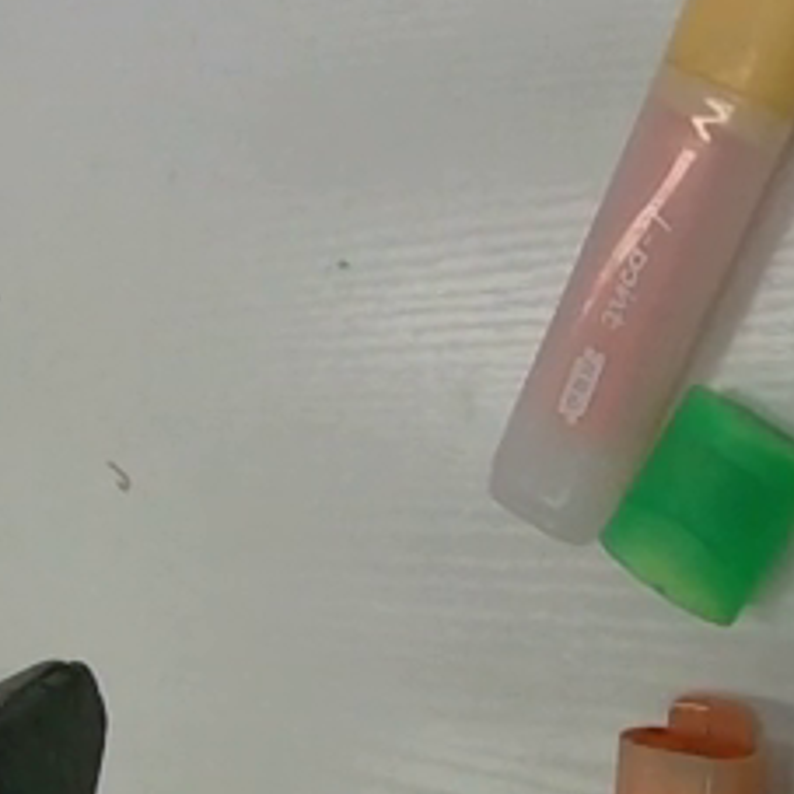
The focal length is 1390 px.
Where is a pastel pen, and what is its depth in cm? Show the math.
Pixel: (624, 323)
Opposite edges: (625, 147), (763, 206)
Size in pixels = √((763 - 625)² + (206 - 147)²) = 150 px
Physical size ≈ 2.4 cm
Depth = focal length · physical size / size in pixels = 1390 · 2.4 / 150 = 22.2 cm
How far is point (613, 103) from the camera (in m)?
0.234
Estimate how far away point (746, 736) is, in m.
0.229
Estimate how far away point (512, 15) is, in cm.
24.1
